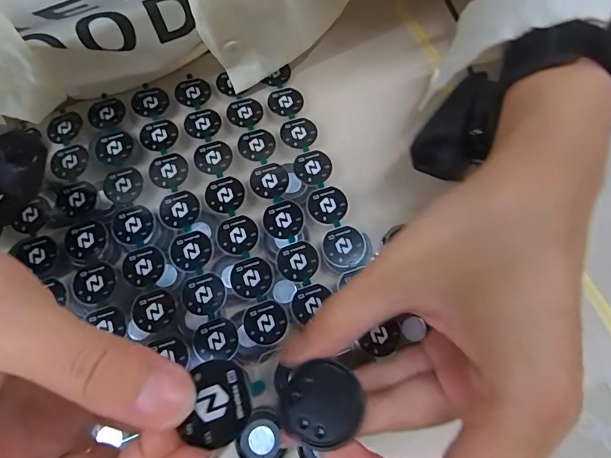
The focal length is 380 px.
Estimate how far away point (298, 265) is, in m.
0.225
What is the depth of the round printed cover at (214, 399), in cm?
11.4
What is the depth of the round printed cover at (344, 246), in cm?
23.0
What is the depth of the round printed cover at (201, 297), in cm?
22.1
